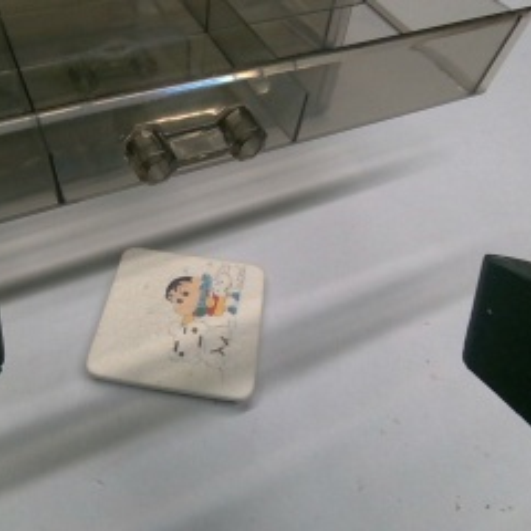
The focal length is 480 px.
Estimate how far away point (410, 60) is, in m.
0.137
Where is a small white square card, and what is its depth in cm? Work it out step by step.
Location: (178, 324)
Opposite edges: (102, 312), (260, 335)
Span in the image = sqrt((260 - 102)**2 + (335 - 312)**2) = 160 px
Physical span ~ 5.9 cm
Distance from the camera = focal length * physical span / span in the image = 480 * 5.9 / 160 = 17.7 cm
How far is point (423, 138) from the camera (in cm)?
25.3
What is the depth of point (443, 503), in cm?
14.4
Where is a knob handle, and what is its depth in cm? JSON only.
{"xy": [195, 140], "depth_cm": 12.2}
